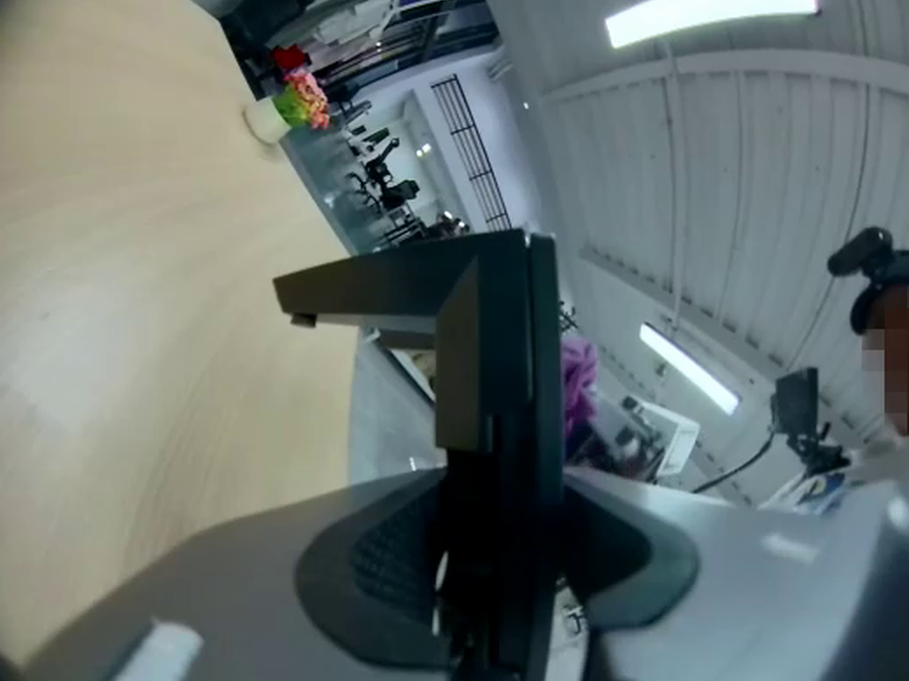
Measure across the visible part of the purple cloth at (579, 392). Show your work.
Real size ~ 7.3 cm
Edge pixels: (579, 338), (579, 422)
Size in the image = 422 - 338 = 84 px
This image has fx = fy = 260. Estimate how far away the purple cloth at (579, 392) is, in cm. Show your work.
Depth = focal length * real size / size in the image = 260 * 7.3 / 84 = 22.6 cm
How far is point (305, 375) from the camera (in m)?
0.342
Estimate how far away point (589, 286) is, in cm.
354.2
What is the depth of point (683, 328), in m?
2.094
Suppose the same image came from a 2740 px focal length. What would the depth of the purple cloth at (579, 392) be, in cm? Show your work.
Depth = focal length * real size / size in the image = 2740 * 7.3 / 84 = 238.1 cm
